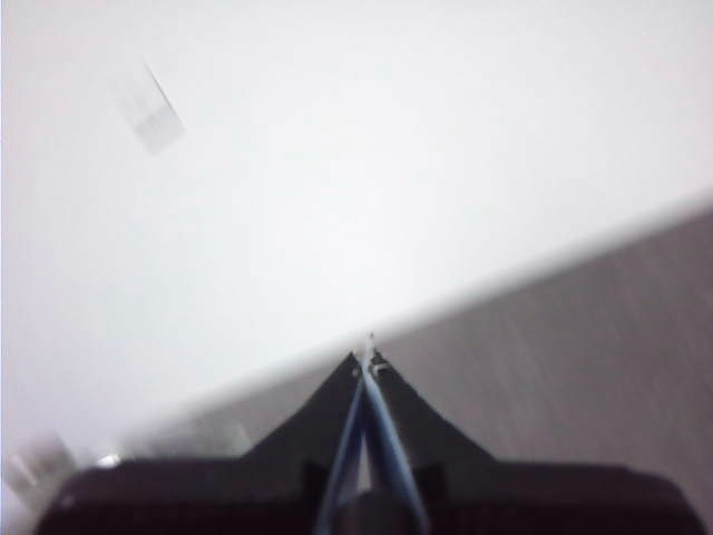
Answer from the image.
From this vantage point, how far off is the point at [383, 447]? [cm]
9.6 cm

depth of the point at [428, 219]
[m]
0.809 m

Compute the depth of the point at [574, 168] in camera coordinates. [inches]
28.5 in

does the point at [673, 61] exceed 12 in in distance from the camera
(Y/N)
Y

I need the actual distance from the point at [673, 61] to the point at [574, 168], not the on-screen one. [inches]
6.9 in

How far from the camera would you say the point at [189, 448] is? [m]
0.475 m

